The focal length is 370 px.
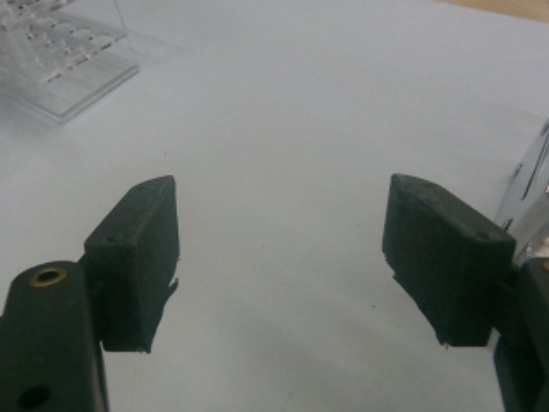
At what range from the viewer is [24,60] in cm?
24.4

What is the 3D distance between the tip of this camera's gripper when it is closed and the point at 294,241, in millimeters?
82

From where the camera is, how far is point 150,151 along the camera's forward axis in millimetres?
241

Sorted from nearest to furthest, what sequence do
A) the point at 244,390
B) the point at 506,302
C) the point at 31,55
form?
the point at 506,302 < the point at 244,390 < the point at 31,55

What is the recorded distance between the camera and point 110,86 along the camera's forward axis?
28.7 cm

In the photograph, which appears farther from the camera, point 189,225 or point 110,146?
point 110,146

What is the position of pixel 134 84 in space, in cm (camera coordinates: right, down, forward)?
(-11.1, -9.6, 29.1)

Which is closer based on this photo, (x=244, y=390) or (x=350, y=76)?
(x=244, y=390)

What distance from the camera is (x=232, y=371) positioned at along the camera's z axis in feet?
0.51

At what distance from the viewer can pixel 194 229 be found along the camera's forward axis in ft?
0.66

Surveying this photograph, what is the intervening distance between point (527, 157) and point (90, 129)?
27.1 centimetres

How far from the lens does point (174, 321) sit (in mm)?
168

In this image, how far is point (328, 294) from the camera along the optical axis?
17.5 cm

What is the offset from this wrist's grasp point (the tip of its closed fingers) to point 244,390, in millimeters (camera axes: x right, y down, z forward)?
(-15, 68, 37)

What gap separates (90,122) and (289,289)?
0.631 ft

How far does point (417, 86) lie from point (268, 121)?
0.11 meters

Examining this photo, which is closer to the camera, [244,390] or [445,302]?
[445,302]

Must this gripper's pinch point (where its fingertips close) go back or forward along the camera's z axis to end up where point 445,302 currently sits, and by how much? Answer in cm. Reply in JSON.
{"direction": "back", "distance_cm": 3.3}

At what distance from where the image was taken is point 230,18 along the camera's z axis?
35.5cm

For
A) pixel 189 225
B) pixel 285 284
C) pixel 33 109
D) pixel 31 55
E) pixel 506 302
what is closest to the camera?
pixel 506 302

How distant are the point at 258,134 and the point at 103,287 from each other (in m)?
0.19

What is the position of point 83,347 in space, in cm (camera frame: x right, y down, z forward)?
(-2.7, 2.0, 5.2)

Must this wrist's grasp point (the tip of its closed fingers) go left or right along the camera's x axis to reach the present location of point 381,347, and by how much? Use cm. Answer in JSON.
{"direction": "right", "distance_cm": 4.2}

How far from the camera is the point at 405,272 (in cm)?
9.4

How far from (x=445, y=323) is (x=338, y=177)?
0.481 ft

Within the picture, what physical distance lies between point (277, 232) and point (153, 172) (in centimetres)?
9.0

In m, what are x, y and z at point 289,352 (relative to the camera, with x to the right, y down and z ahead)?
(0.006, 0.062, 0.159)
